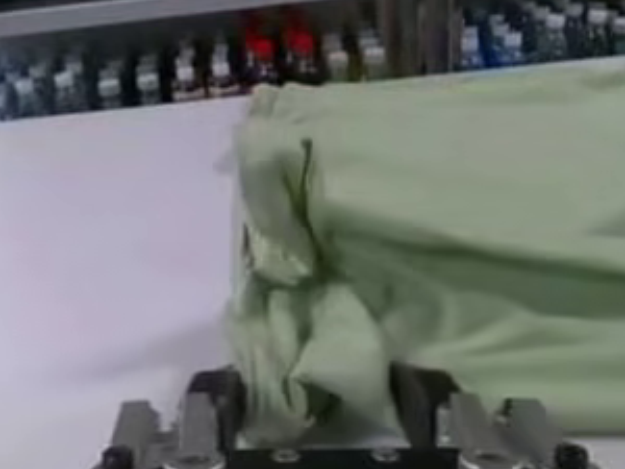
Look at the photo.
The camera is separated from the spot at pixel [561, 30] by one thousand two hundred eighty-nine millimetres.
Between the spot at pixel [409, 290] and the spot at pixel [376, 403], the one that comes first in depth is the spot at pixel [376, 403].
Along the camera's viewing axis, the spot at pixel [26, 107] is one thousand two hundred thirty-seven millimetres out.
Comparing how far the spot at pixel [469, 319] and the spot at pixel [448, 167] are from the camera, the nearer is the spot at pixel [469, 319].
